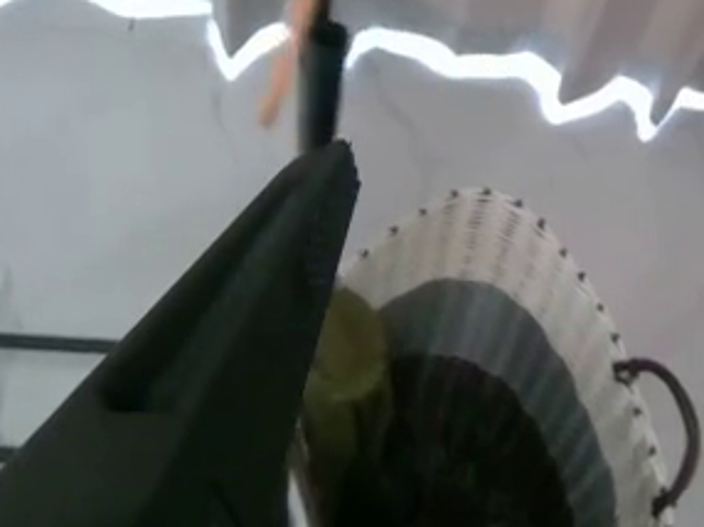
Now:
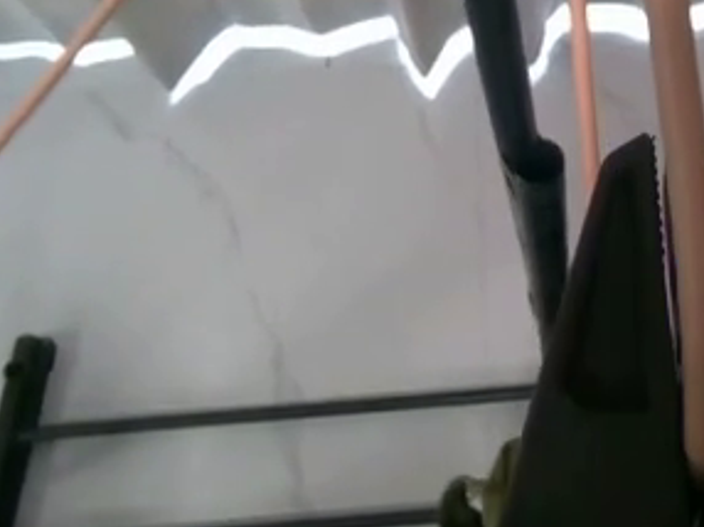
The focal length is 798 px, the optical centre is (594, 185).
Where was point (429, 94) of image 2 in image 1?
[229, 76]
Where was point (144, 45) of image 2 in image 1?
out of view
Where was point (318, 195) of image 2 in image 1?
[90, 144]
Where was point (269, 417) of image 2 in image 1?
out of view
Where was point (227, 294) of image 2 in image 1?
out of view
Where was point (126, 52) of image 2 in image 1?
out of view
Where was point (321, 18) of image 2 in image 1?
out of view
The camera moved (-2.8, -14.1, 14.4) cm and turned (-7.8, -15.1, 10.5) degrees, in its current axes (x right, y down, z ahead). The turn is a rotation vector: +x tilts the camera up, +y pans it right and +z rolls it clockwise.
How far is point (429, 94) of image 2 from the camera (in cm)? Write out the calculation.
Match in image 1: (229, 76)
Lens distortion: small
With the camera's turn undone = (229, 76) rotated by (7.8, 15.1, -10.5) degrees = (433, 23)
Disparity in y = 23 − 94 = -71 px
Pixels from centre = 23 − 185 = -162 px
Depth = (focal length × move down − pixels from centre × move ahead) / disparity = (798 × (-14.1) − (-162) × 14.4) / (-71) = (-11251.8 − (-2332.8)) / (-71) = -8919 / (-71) = 125.6 cm
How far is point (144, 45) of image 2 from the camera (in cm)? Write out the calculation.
Match in image 1: out of view, so can't triangulate
Estimated depth ≈ 120.0 cm
